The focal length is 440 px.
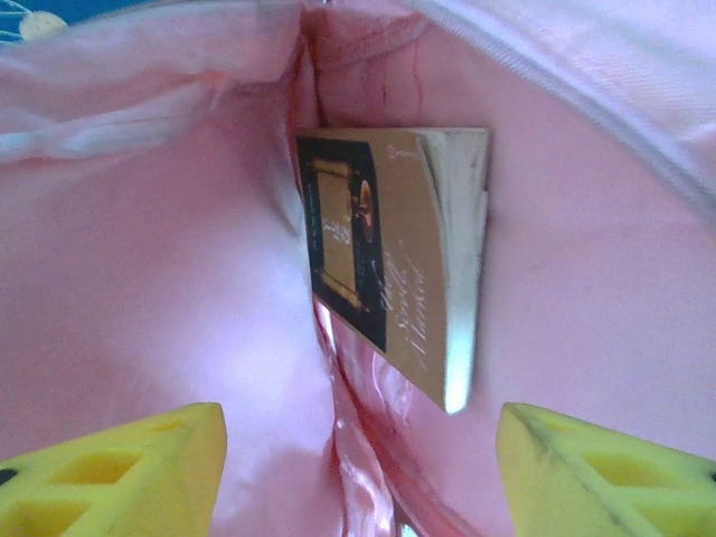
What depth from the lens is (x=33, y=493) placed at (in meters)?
0.059

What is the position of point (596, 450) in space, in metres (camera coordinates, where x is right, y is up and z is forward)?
(0.039, -0.030, 0.071)

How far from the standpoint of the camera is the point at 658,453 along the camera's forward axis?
0.070 metres

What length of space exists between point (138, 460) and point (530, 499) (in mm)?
68

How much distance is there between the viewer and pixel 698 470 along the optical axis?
0.214ft

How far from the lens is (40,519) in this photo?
61 millimetres

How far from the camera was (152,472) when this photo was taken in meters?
0.065

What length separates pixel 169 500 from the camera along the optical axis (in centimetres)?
6.9

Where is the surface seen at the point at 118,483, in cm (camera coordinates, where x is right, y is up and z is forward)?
(-3.4, -3.1, 6.3)

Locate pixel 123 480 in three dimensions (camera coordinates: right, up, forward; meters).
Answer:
(-0.034, -0.031, 0.063)

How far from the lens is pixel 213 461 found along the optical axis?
8.9 cm

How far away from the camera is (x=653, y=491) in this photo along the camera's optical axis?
6.0cm

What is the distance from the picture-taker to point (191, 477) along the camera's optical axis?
0.078 meters
